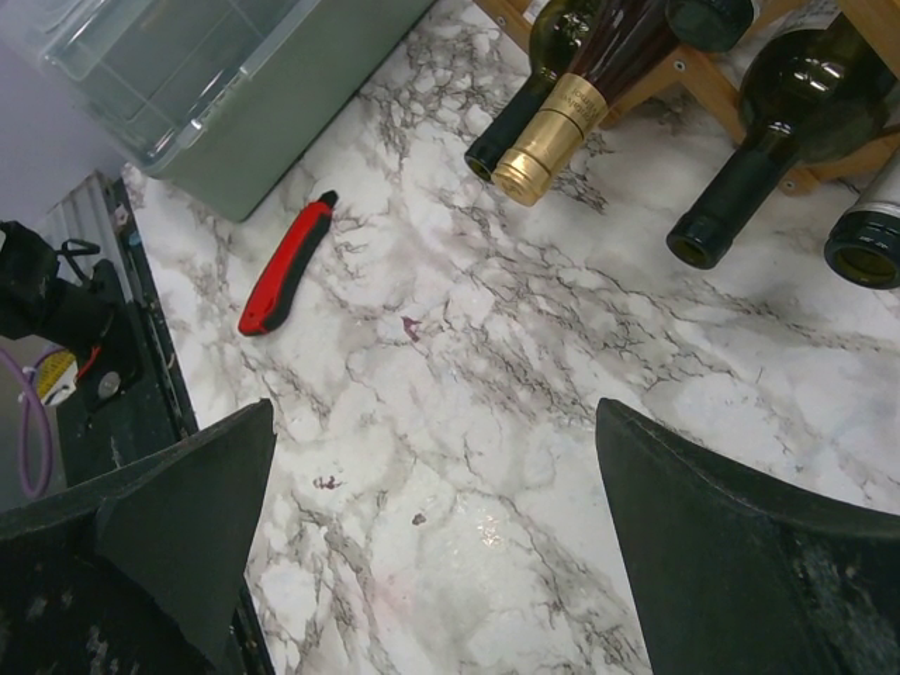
How far does the hand need to go straight ahead to be even with the wine bottle at [560, 27] (cm)?
31 centimeters
How far forward of the tool tip is the red box cutter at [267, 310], along the tool axis (cm)?
25 centimeters
Determine the axial distance between the fingertips and the wine rack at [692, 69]. [cm]
26 centimeters
